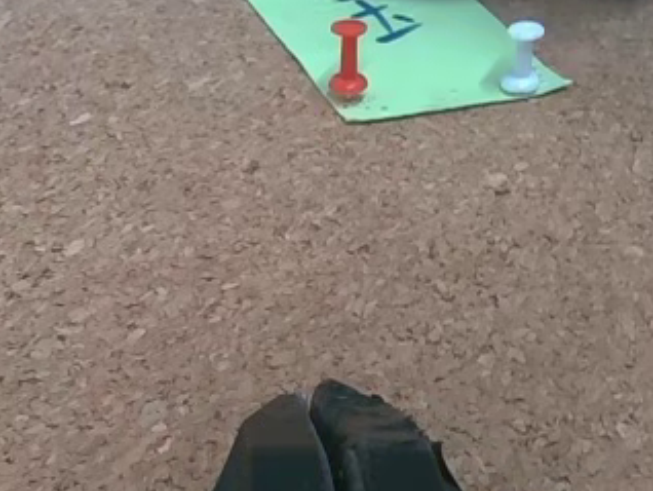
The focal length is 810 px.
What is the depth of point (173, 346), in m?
0.12
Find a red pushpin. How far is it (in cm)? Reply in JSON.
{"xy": [346, 83], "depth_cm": 15.4}
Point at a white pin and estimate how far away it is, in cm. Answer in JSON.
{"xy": [520, 83], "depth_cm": 16.1}
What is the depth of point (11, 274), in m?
0.12
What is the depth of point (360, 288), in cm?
12.5
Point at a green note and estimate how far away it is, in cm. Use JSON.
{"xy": [434, 48], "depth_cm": 17.2}
